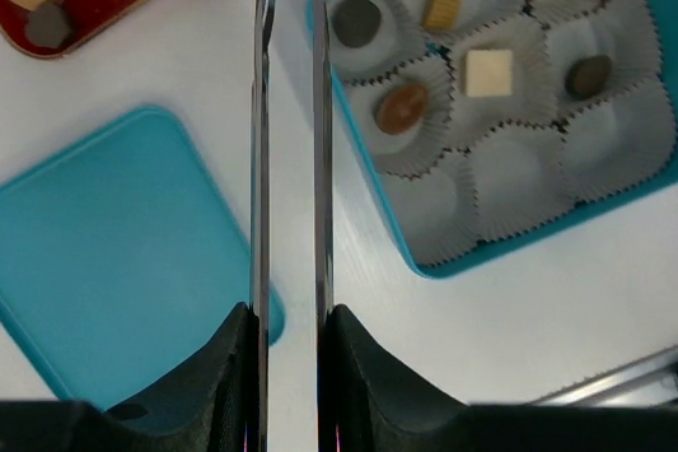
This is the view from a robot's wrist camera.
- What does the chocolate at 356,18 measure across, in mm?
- 28 mm.
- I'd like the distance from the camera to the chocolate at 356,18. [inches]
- 11.7 in.
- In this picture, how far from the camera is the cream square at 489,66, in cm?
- 30.1 cm.
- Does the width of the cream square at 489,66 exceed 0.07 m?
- Nope.
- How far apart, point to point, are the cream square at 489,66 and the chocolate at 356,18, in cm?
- 8.5 cm.
